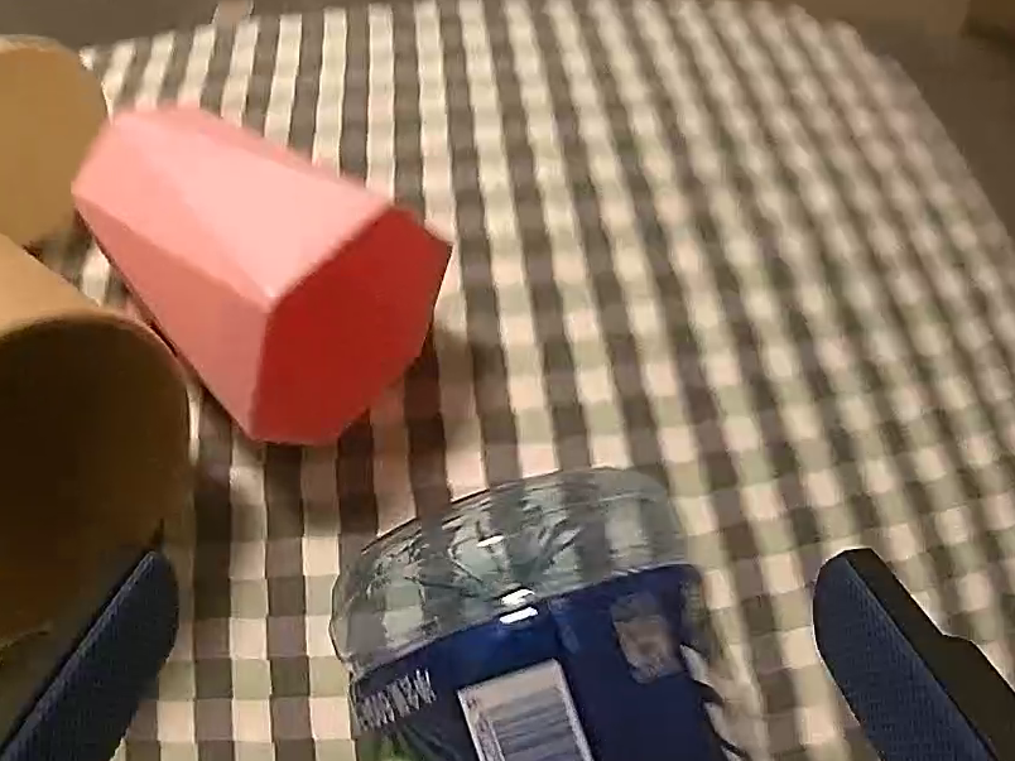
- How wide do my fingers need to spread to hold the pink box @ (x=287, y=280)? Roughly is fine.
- 5 centimeters
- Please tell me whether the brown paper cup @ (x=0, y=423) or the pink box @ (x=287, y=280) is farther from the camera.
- the brown paper cup
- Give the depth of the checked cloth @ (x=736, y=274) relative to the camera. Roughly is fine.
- 24 centimeters
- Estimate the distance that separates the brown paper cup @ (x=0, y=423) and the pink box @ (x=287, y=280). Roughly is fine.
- 11 centimeters
